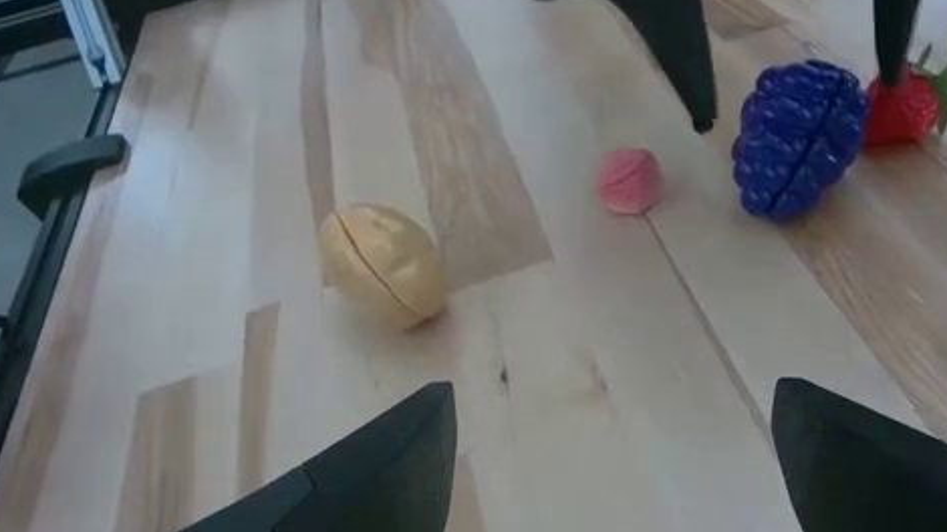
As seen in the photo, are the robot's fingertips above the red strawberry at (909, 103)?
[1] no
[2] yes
1
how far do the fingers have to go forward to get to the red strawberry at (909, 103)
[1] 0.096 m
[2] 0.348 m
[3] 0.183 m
3
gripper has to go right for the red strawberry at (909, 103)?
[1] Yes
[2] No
1
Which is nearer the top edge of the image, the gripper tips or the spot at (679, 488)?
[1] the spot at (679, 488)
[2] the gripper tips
2
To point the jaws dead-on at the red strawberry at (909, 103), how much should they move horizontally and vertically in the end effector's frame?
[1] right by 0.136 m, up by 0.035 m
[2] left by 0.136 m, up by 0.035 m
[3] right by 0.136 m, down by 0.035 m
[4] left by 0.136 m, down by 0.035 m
1
